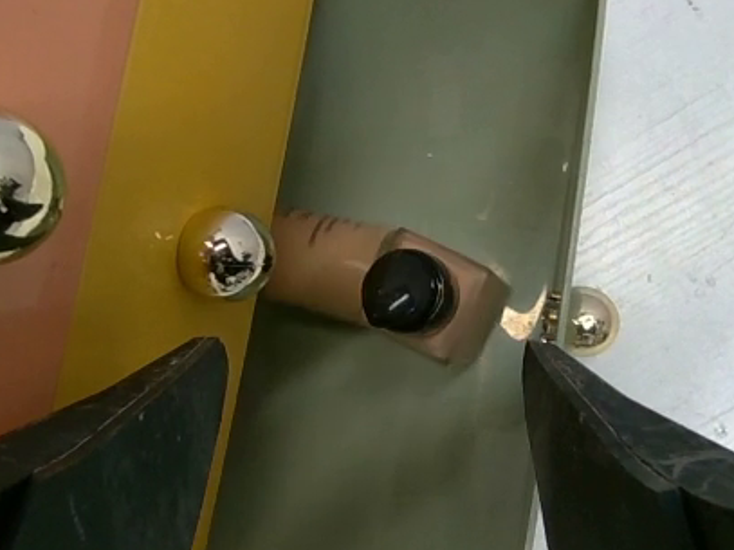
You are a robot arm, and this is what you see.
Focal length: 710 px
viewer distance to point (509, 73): 22 centimetres
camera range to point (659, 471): 8 centimetres
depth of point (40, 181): 10 centimetres
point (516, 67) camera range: 22 centimetres
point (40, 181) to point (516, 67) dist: 16 centimetres
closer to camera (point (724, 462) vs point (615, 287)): point (724, 462)
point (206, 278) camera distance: 16 centimetres
